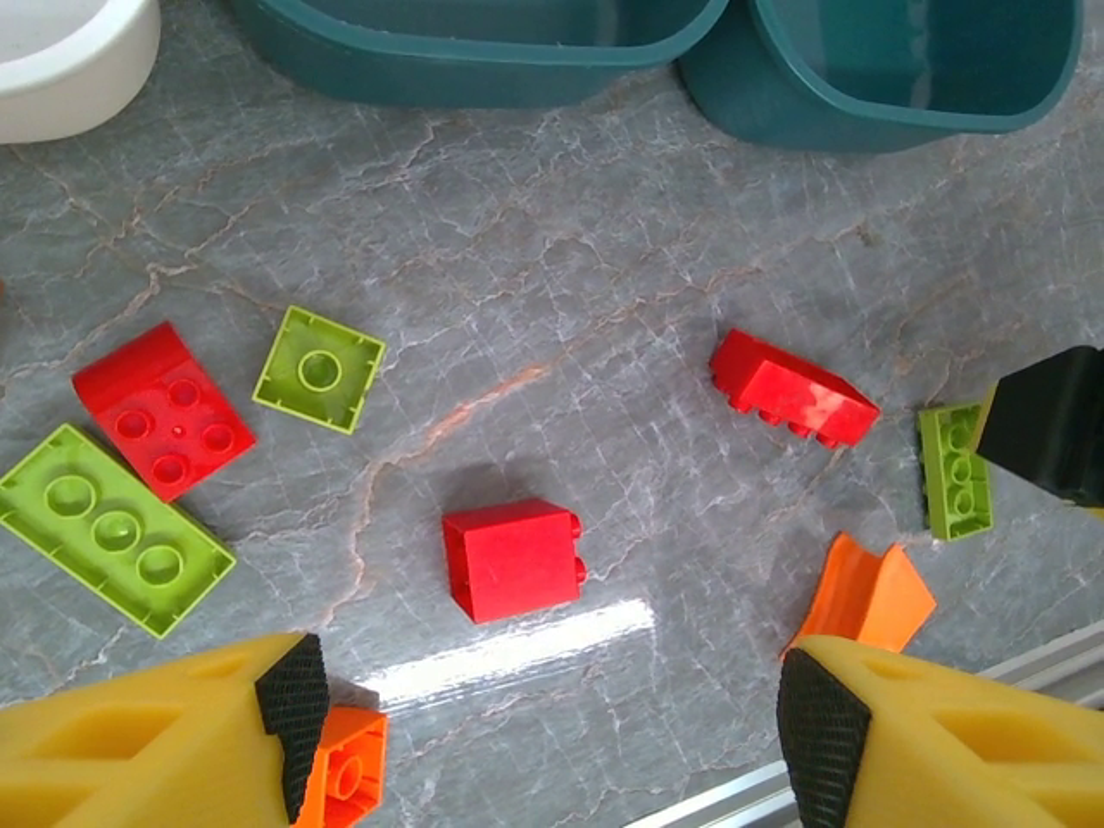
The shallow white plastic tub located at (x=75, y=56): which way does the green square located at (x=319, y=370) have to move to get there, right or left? left
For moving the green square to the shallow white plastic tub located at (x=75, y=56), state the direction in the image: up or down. up
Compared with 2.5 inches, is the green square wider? no
